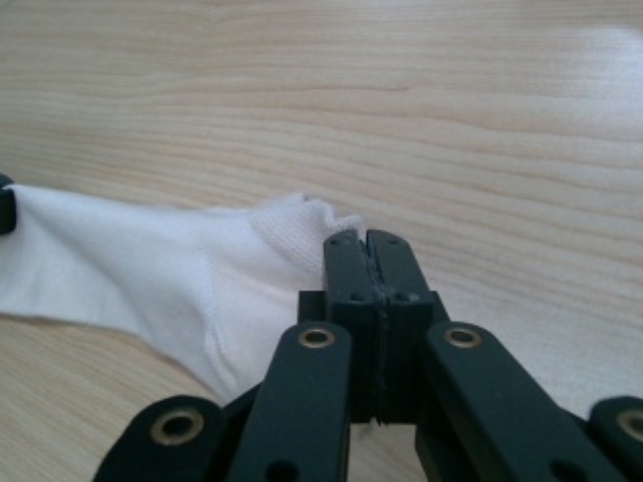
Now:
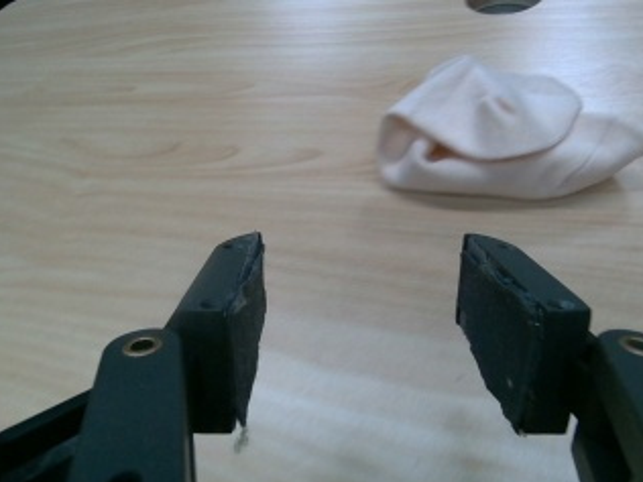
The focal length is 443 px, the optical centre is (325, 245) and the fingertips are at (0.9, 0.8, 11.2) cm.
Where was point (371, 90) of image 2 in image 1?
out of view
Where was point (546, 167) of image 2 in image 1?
out of view
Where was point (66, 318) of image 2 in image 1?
[224, 111]
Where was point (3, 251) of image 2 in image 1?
[154, 68]
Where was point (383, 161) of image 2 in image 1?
out of view
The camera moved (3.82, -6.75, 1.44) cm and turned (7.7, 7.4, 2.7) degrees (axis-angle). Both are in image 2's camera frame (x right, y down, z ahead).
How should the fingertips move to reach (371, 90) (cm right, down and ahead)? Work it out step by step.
Same point in image 1: out of view, so can't triangulate
Estimated depth ~ 25.9 cm
Right of the camera = (x - centre x) * depth / focal length = (371 - 325) * 25.9 / 443 = 2.7 cm
Down from the camera = (y - centre y) * depth / focal length = (90 - 245) * 25.9 / 443 = -9.1 cm
From the fingertips = (right, down, depth) - fingertips = (2.7, -9.1, 25.9) - (0.9, 0.8, 11.2) = (1.8, -9.9, 14.7) cm
Between the fingers? no
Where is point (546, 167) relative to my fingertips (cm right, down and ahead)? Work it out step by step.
Same point in image 1: out of view, so can't triangulate
Estimated depth ~ 17.1 cm
Right of the camera = (x - centre x) * depth / focal length = (546 - 325) * 17.1 / 443 = 8.5 cm
Down from the camera = (y - centre y) * depth / focal length = (167 - 245) * 17.1 / 443 = -3.0 cm
From the fingertips = (right, down, depth) - fingertips = (8.5, -3.0, 17.1) - (0.9, 0.8, 11.2) = (7.6, -3.8, 5.9) cm
Between the fingers? no
